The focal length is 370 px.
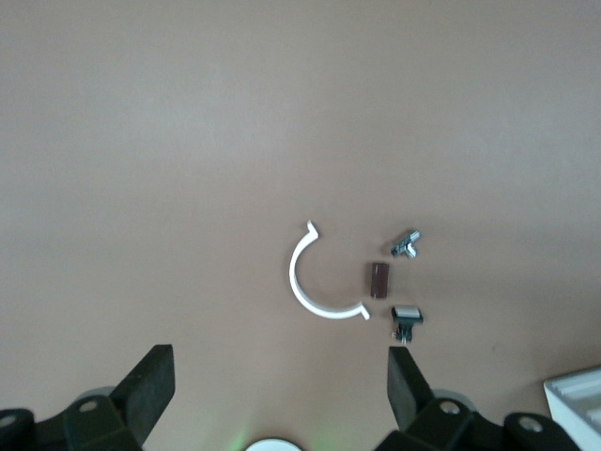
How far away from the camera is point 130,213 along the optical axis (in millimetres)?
662

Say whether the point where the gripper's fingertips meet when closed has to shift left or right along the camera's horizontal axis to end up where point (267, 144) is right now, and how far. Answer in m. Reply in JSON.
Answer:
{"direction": "left", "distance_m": 0.052}

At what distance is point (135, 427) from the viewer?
8.8 centimetres

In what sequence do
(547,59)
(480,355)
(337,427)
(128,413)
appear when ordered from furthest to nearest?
1. (337,427)
2. (480,355)
3. (547,59)
4. (128,413)

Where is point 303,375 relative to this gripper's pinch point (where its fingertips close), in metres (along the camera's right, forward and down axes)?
(0.011, 0.534, 0.218)

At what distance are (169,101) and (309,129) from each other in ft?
0.807

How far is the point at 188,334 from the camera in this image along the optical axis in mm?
697

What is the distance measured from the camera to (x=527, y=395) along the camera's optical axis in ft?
2.225

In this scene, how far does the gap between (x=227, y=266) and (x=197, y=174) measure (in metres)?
0.174

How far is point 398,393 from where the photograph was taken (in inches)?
5.43

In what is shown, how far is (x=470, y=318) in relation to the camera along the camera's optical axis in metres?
0.658

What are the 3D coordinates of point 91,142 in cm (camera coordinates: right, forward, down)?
(-37.8, 64.3, -15.5)

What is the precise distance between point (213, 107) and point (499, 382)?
0.721 meters

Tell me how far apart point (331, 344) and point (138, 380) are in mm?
596

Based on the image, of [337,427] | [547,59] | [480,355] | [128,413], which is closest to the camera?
[128,413]

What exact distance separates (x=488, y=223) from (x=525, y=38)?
0.299m

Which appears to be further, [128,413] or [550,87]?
[550,87]

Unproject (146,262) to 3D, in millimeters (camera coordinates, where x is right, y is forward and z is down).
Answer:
(-294, 677, 62)

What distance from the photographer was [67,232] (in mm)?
676

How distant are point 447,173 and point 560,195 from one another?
19.5 cm

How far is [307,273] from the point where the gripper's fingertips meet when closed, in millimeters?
499

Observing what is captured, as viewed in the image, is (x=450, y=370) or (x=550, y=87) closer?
(x=550, y=87)

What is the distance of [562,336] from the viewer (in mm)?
655

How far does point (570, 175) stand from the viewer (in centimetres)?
60.5

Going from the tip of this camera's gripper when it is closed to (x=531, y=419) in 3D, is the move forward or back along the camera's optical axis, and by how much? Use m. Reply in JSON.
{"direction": "back", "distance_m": 0.068}

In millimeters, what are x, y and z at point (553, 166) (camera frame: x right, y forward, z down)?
(419, 604, -105)

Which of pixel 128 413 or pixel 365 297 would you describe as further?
pixel 365 297
